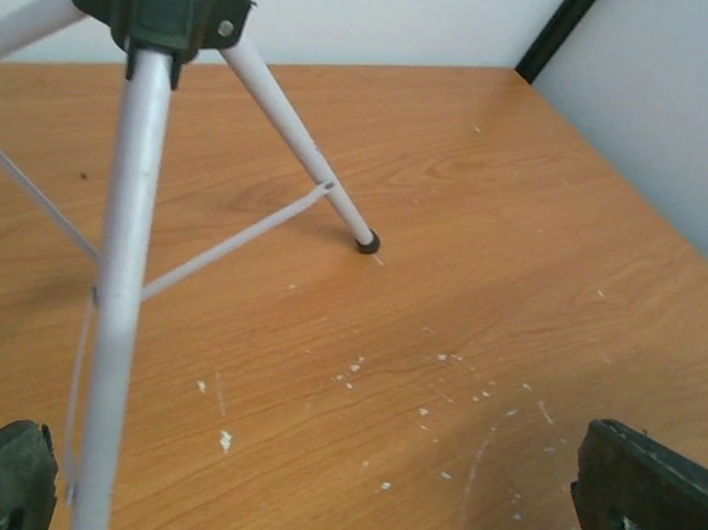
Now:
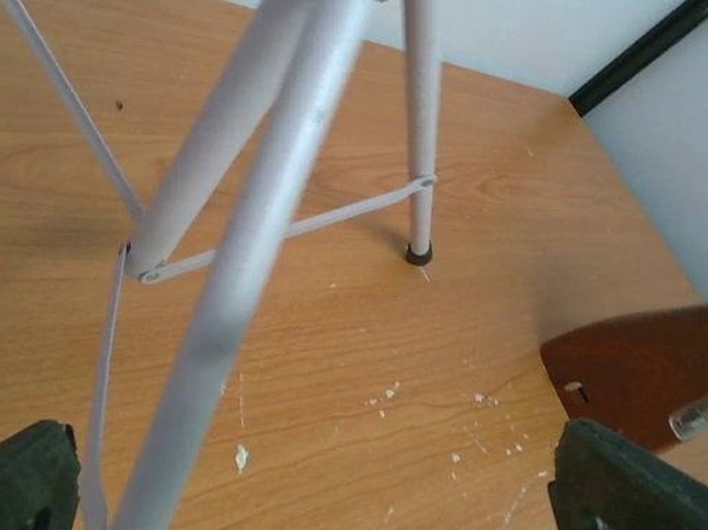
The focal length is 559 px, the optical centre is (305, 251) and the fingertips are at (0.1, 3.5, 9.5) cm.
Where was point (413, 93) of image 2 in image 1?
[275, 123]
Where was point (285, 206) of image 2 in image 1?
[137, 245]
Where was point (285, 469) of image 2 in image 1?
[265, 443]
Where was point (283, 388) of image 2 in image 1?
[256, 379]
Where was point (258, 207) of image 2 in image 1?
[119, 246]
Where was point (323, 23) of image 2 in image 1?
[135, 115]
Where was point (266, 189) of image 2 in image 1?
[122, 233]
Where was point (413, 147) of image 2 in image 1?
[301, 161]
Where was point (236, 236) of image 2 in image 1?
[108, 276]
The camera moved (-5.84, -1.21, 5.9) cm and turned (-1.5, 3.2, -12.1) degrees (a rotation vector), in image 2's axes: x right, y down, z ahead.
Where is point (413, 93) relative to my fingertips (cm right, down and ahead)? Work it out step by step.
Same point in image 1: (275, 123)
Lens distortion: small
With the camera's turn undone = (275, 123) rotated by (1.5, -3.2, 12.1) degrees = (273, 100)
Parallax in x = 273 - 413 = -140 px
Pixels from centre = 273 - 305 = -32 px
Depth = (focal length * move right - pixels from centre * move ahead) / parallax = (559 * (-5.84) - (-32) * 5.9) / (-140) = (-3264.56 - (-188.8)) / (-140) = -3075.76 / (-140) = 22.0 cm
Right of the camera = (x - centre x) * depth / focal length = (413 - 305) * 22.0 / 559 = 4.3 cm
Down from the camera = (y - centre y) * depth / focal length = (93 - 251) * 22.0 / 559 = -6.2 cm
From the fingertips = (right, down, depth) - fingertips = (4.3, -6.2, 22.0) - (0.1, 3.5, 9.5) = (4.2, -9.7, 12.5) cm
Between the fingers? no
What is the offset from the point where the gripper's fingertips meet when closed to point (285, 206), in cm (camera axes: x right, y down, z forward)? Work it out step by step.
Same point in image 1: (137, 245)
Lens distortion: small
With the camera's turn undone = (137, 245) rotated by (1.5, -3.2, 12.1) degrees = (109, 191)
Parallax in x = 109 - 285 = -176 px
Pixels from centre = 109 - 305 = -196 px
Depth = (focal length * move right - pixels from centre * move ahead) / parallax = (559 * (-5.84) - (-196) * 5.9) / (-176) = (-3264.56 - (-1156.4)) / (-176) = -2108.16 / (-176) = 12.0 cm
Right of the camera = (x - centre x) * depth / focal length = (285 - 305) * 12.0 / 559 = -0.4 cm
Down from the camera = (y - centre y) * depth / focal length = (206 - 251) * 12.0 / 559 = -1.0 cm
From the fingertips = (right, down, depth) - fingertips = (-0.4, -1.0, 12.0) - (0.1, 3.5, 9.5) = (-0.5, -4.5, 2.5) cm
Between the fingers? no
